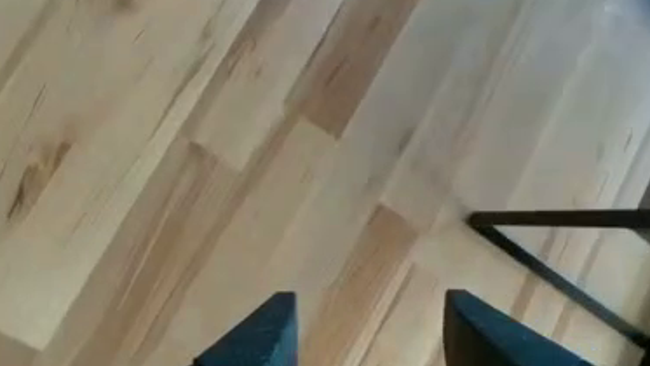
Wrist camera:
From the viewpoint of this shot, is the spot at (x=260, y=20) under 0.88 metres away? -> yes
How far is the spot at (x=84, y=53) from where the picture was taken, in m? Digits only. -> 0.317
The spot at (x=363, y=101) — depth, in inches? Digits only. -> 14.8
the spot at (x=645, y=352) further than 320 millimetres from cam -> yes
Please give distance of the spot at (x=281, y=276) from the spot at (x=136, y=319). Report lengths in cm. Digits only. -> 9.0
